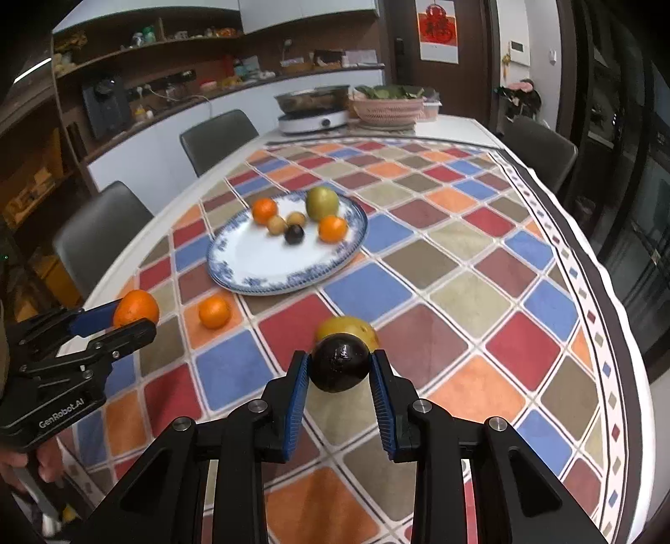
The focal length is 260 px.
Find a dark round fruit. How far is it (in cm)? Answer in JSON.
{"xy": [340, 359], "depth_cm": 10.6}
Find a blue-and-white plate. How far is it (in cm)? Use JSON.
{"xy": [247, 261], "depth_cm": 31.1}
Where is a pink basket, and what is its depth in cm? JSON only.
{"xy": [405, 110], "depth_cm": 60.2}
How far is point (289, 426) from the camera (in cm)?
7.3
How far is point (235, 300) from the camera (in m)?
0.27
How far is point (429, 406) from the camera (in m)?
0.08
